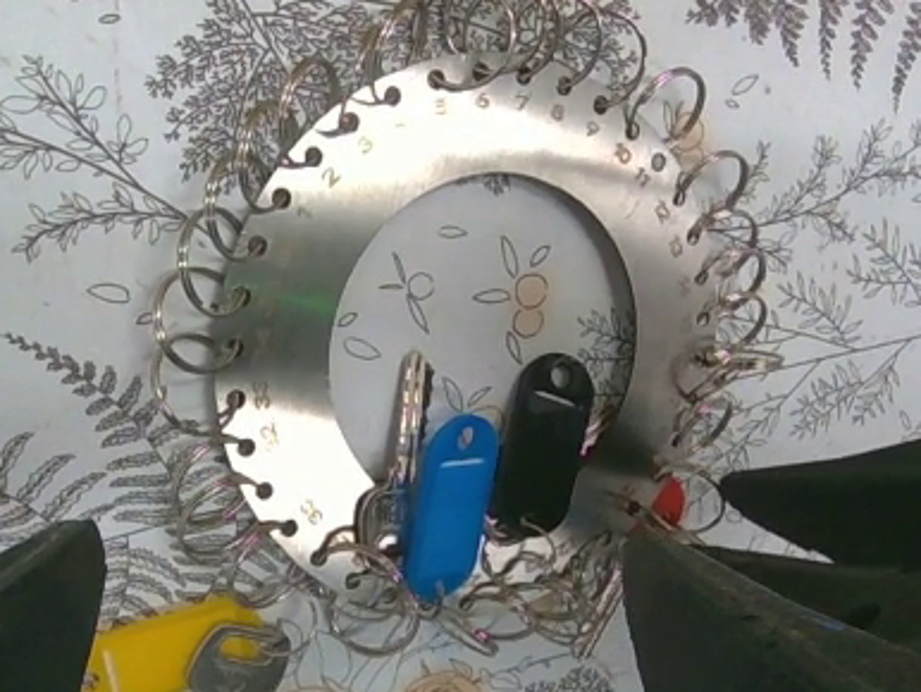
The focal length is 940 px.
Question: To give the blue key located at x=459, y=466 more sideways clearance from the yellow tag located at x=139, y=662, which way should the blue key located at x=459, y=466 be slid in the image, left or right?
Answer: right

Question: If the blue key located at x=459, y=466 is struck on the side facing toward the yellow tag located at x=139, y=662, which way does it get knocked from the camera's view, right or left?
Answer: right

